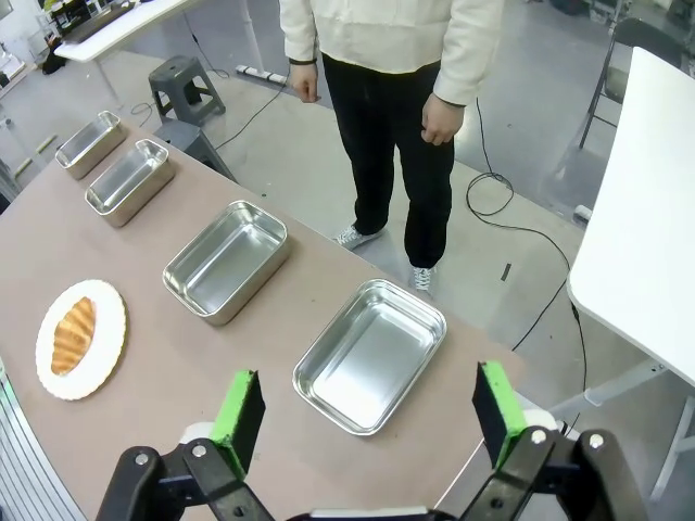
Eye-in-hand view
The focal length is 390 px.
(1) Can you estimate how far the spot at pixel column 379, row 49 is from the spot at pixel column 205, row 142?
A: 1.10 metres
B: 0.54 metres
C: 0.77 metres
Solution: A: 1.10 metres
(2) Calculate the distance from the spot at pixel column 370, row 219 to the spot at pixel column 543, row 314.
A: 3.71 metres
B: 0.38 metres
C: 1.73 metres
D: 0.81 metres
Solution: D: 0.81 metres
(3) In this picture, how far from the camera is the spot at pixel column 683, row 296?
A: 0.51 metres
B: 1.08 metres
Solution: A: 0.51 metres
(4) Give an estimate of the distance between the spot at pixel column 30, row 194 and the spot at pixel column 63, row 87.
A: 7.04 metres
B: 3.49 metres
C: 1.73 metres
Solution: B: 3.49 metres
